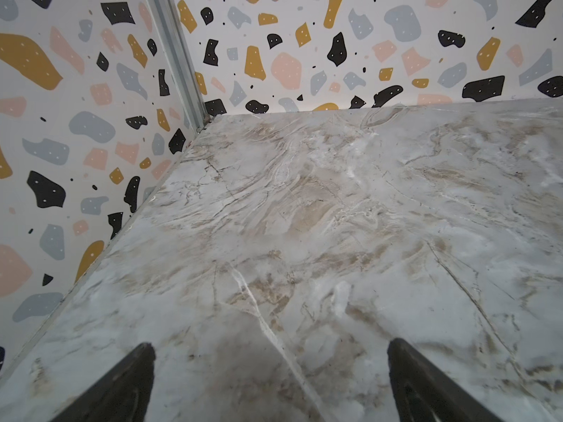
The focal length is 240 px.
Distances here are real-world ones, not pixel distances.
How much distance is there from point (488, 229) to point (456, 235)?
3.1cm

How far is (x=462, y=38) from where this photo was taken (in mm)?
395

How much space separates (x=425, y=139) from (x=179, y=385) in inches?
15.33

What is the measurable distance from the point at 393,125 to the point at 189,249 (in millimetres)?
345

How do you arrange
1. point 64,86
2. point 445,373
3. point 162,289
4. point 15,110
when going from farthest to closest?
point 64,86 > point 15,110 > point 162,289 > point 445,373

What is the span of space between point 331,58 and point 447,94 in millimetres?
214

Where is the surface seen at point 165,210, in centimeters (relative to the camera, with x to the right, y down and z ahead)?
(-15.0, 0.0, 29.4)

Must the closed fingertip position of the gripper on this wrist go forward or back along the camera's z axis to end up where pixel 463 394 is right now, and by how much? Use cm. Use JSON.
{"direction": "back", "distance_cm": 2.4}

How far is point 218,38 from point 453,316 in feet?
1.68

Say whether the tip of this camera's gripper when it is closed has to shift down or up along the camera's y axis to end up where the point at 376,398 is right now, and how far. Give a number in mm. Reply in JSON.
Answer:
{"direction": "down", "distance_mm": 53}

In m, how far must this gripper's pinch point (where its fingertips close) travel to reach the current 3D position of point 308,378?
0.08

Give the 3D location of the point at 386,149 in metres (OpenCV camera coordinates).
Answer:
(0.142, -0.077, 0.337)

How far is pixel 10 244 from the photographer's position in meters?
0.23

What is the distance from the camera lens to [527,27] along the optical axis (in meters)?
0.38

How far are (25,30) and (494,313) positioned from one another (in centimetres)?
49.5

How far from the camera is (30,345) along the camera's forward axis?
7.64 inches

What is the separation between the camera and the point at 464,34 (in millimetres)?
392

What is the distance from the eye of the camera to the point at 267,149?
37.5 centimetres

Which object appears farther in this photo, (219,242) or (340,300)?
(219,242)

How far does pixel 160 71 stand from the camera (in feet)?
1.39

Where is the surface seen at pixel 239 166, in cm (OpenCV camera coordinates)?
(-6.3, -6.0, 34.9)

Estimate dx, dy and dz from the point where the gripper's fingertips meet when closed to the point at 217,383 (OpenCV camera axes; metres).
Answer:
(-0.038, 0.056, 0.065)

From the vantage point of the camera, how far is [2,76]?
22.6 centimetres

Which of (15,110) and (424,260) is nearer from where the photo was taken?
(424,260)

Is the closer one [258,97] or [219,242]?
[219,242]

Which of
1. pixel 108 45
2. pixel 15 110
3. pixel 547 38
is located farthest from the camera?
pixel 547 38

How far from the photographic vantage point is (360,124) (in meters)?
0.40
